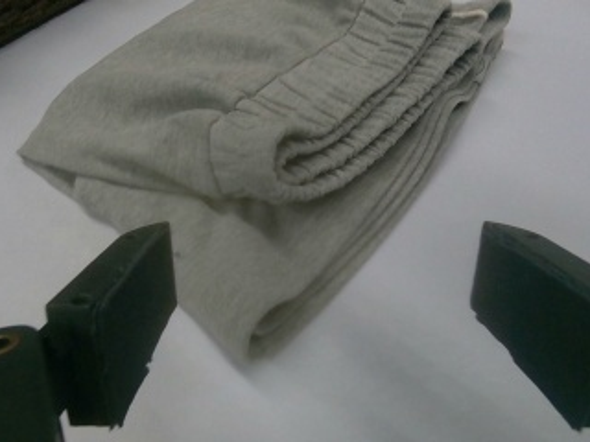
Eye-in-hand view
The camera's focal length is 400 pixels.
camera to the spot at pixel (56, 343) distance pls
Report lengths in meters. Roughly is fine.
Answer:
0.06 meters
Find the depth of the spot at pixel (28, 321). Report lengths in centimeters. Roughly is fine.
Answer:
17 centimeters
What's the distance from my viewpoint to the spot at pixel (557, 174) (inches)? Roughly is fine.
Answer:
7 inches
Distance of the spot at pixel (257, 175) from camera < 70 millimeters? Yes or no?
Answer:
no
